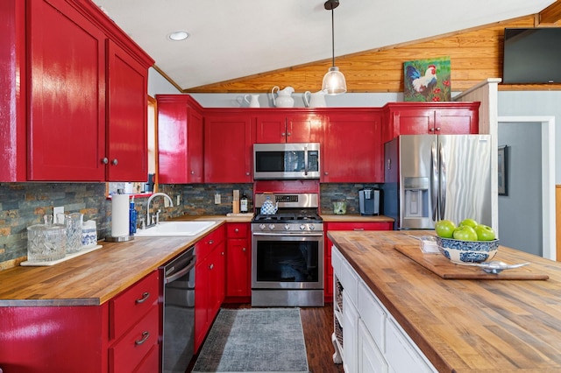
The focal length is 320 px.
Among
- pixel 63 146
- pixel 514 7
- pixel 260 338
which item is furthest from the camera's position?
pixel 514 7

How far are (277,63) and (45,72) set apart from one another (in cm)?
289

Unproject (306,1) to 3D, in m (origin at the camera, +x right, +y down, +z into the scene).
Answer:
(0.21, -1.51, 2.59)

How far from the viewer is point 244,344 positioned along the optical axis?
8.30 feet

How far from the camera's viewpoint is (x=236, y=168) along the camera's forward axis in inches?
146

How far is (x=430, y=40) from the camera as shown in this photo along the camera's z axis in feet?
13.2

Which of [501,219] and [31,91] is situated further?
[501,219]

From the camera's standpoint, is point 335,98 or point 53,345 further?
point 335,98

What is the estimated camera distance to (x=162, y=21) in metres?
2.34

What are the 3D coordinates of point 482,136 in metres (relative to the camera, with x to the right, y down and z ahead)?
(2.01, -0.50, 3.16)

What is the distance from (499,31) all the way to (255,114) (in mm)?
3249

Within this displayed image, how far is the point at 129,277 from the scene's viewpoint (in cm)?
128

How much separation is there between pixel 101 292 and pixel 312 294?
250 cm

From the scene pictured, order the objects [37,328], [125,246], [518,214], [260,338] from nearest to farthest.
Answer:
[37,328] < [125,246] < [260,338] < [518,214]

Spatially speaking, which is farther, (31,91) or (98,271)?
(98,271)

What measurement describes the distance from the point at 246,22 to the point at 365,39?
1644mm

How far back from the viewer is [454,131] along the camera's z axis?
140 inches

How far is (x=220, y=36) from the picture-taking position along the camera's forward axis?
2.77 meters

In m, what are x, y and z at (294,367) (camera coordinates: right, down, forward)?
(0.09, 1.26, 2.21)

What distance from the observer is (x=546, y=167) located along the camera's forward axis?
12.9 ft

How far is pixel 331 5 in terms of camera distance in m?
2.72

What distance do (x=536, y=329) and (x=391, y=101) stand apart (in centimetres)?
368

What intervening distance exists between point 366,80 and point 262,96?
1.34 metres
